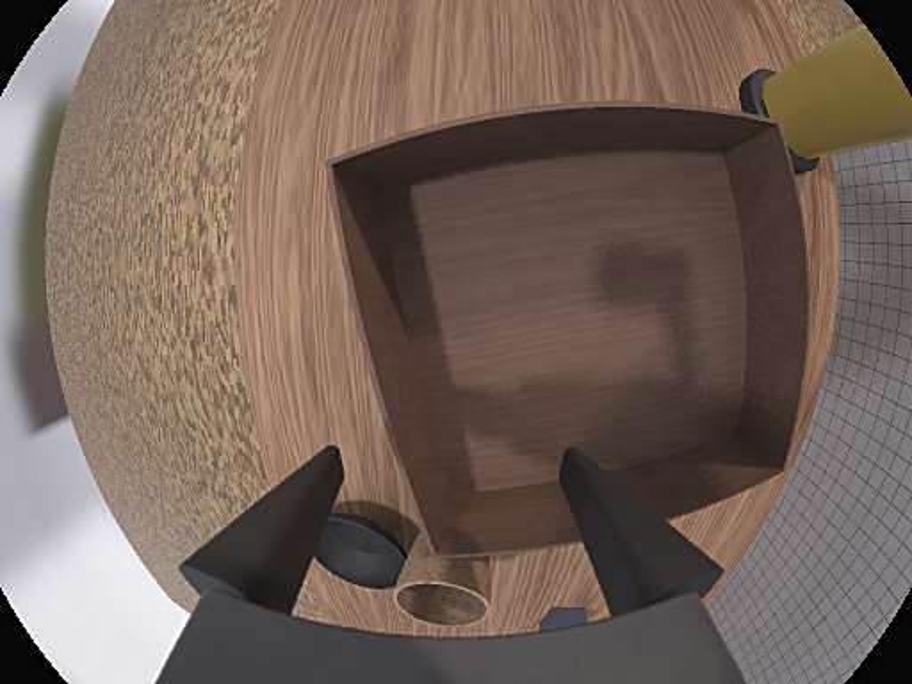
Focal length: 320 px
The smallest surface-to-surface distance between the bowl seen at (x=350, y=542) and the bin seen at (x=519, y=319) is 1.9 in.
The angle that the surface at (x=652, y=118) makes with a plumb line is 0 degrees.
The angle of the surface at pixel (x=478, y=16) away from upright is 90 degrees.
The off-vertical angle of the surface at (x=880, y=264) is 0 degrees.
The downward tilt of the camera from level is 75 degrees.
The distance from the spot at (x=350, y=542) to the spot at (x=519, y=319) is 9.6 in.
